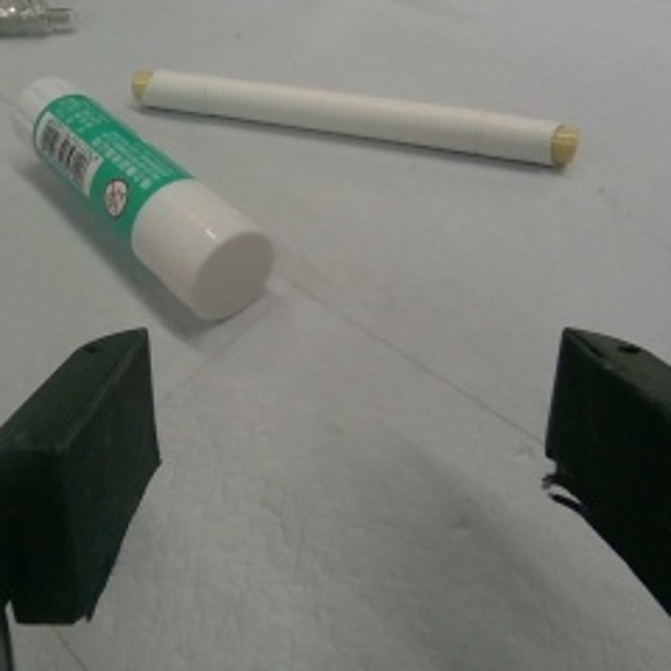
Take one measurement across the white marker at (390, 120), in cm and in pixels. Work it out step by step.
Actual size ≈ 14.5 cm
Opposite edges: (132, 83), (578, 147)
Size in the image = √((578 - 132)² + (147 - 83)²) = 451 px
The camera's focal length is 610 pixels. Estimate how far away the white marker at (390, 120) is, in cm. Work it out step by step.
Distance = focal length × actual size / size in the image = 610 × 14.5 / 451 = 19.6 cm
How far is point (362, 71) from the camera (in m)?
0.225
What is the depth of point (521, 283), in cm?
15.9
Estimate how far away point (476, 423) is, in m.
0.135
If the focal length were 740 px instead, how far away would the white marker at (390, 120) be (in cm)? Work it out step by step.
Distance = focal length × actual size / size in the image = 740 × 14.5 / 451 = 23.8 cm
